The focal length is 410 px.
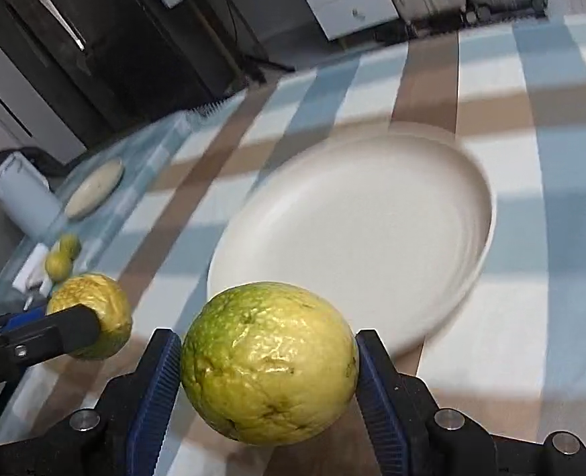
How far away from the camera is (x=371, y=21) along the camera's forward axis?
5.180 ft

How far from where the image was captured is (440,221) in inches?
9.82

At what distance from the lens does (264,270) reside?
0.988 ft

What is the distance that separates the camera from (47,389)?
1.124ft

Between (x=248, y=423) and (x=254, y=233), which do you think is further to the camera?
(x=254, y=233)

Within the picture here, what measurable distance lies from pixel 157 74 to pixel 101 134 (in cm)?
89.3

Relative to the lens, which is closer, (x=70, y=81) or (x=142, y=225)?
(x=142, y=225)

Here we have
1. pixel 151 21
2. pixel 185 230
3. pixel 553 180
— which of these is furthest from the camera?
pixel 151 21

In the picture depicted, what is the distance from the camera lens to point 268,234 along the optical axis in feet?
1.060

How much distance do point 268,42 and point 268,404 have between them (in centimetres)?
243.4

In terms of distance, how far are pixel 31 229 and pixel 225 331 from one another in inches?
45.99

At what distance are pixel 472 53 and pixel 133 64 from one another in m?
2.128

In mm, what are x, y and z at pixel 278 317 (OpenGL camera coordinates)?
(-3, -19, -100)

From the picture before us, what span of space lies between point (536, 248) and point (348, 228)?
0.131 meters

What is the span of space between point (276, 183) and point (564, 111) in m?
0.244

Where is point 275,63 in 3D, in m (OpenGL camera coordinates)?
(-0.082, 0.915, -2.028)

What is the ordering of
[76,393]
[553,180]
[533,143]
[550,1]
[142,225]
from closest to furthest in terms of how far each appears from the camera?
[553,180] < [533,143] < [76,393] < [142,225] < [550,1]

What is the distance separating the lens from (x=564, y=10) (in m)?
1.186

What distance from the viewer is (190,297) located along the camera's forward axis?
0.331m

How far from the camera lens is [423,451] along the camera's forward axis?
0.069m

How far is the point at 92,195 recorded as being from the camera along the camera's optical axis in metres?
0.897

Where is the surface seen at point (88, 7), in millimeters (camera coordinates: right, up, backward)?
(-1085, 1262, -1773)

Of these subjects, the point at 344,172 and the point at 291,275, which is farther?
the point at 344,172
